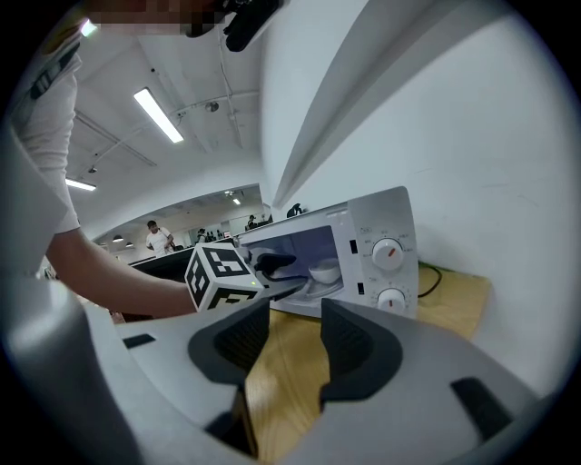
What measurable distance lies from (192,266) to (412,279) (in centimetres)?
29.2

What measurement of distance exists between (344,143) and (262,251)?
0.699 meters

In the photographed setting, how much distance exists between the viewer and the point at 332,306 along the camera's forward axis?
9.9 cm

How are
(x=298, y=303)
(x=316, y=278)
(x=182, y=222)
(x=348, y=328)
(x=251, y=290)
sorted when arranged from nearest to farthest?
(x=348, y=328) < (x=251, y=290) < (x=298, y=303) < (x=316, y=278) < (x=182, y=222)

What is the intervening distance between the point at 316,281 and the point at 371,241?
0.288 m

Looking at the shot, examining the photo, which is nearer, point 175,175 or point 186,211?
point 175,175

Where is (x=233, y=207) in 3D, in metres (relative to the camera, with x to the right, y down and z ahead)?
(-2.052, -0.872, 4.559)

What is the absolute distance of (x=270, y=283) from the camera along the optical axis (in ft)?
0.727

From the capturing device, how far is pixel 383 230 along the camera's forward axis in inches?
6.24

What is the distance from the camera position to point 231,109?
69.88 inches

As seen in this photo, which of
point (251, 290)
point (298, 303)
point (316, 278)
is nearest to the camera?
point (251, 290)

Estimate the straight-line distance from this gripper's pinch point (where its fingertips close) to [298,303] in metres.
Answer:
0.248

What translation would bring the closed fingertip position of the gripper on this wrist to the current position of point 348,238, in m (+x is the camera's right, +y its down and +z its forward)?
(0.100, -0.043, 0.113)

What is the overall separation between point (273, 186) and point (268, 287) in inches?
86.18

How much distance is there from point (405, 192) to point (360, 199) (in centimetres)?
5.7

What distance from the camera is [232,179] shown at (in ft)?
10.096

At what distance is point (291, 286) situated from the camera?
23.2 cm

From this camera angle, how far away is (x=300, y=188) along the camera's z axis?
1458 millimetres

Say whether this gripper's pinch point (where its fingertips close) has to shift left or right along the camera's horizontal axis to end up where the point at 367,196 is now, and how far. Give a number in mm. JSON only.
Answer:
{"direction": "right", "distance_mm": 105}

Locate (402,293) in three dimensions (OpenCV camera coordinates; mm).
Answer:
(155, 86, 152)

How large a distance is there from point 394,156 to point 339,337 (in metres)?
0.570

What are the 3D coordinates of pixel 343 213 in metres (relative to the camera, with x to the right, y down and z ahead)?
(0.084, -0.030, 0.215)

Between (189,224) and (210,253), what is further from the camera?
(189,224)

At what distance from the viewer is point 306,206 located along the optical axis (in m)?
1.432

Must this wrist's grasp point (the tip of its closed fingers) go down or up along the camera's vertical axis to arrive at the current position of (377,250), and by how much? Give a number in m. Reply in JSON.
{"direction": "up", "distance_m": 0.030}

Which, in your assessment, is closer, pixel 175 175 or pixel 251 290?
pixel 251 290

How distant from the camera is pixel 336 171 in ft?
2.516
